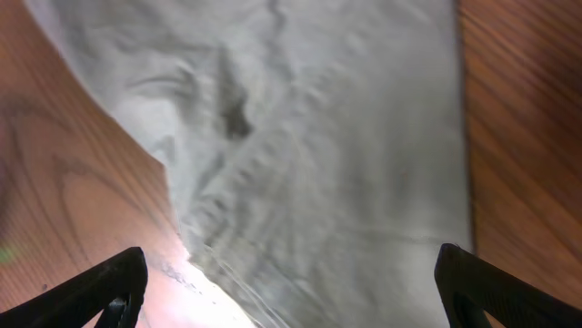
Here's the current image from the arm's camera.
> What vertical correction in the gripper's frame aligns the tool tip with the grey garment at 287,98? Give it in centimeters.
Go 3 cm up.
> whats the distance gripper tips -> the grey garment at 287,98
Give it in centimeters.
My estimate: 12 cm.
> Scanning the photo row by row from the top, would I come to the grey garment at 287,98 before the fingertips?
Yes.
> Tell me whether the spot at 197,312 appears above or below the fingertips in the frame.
In the frame, the spot at 197,312 is below the fingertips.
